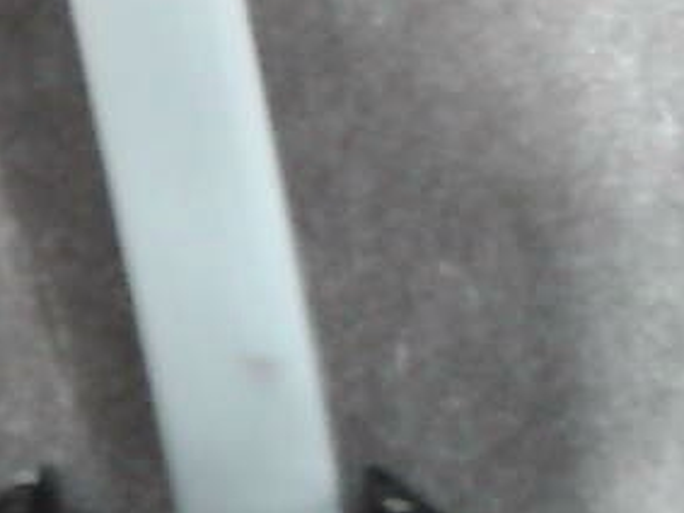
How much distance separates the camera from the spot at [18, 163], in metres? Around 0.131 metres.
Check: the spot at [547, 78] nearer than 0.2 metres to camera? yes
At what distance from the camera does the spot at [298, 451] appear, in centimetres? About 11.9 centimetres.
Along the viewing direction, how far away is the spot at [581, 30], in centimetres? Maybe 14.6 centimetres.
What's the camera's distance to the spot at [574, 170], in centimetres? That's 14.5 centimetres.
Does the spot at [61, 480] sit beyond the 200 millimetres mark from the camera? no
